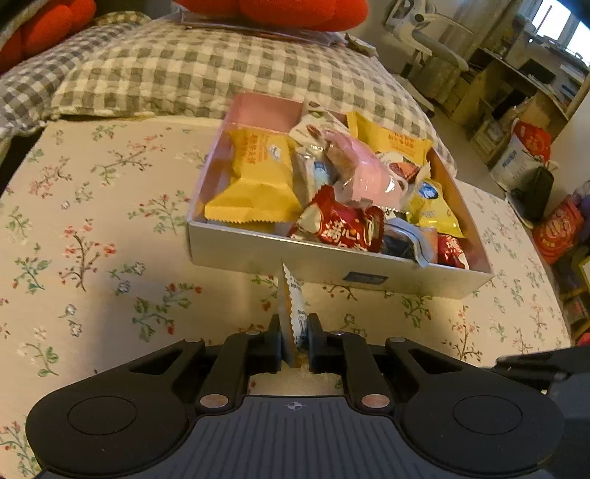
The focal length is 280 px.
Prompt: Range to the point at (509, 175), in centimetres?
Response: 121.3 centimetres

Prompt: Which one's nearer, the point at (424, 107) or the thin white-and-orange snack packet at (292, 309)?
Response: the thin white-and-orange snack packet at (292, 309)

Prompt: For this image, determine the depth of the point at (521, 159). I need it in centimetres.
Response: 109.5 centimetres

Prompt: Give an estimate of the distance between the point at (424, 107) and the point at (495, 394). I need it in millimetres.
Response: 1921 millimetres

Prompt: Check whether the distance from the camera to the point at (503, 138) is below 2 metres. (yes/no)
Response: yes

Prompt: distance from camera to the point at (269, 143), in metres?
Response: 0.210 metres

